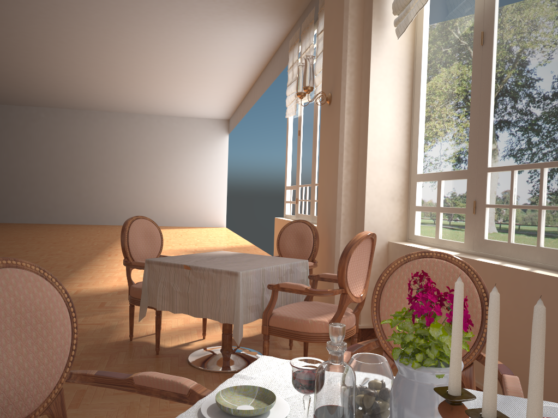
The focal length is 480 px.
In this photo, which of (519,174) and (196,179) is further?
(196,179)

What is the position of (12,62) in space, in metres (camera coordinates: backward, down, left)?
(-10.97, -3.31, 6.01)

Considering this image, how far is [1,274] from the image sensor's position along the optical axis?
3.66ft

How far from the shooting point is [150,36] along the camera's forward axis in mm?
8895

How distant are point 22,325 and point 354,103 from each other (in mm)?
3121

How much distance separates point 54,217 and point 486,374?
18128 mm

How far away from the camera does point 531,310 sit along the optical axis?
7.20 ft

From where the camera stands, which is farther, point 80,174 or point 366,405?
point 80,174

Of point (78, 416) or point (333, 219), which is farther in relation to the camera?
point (333, 219)

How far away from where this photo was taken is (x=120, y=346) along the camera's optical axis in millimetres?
3464

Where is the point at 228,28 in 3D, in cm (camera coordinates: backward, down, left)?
(-833, -309, 86)

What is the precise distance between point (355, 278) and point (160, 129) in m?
15.8

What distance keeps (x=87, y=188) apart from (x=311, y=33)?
1283cm

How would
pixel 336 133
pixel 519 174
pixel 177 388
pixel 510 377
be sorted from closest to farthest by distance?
pixel 177 388 < pixel 510 377 < pixel 519 174 < pixel 336 133

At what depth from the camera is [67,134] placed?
16.8 m

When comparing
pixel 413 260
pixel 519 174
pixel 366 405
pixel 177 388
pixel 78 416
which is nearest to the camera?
pixel 366 405

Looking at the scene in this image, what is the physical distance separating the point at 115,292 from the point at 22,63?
813cm

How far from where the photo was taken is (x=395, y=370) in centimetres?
314

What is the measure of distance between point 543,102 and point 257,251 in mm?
8029

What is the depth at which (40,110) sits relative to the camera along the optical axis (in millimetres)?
16605

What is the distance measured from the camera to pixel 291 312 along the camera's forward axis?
2.83m

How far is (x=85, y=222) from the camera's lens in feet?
55.8

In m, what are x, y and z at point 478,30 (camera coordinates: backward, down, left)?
(-2.91, -1.07, -1.19)
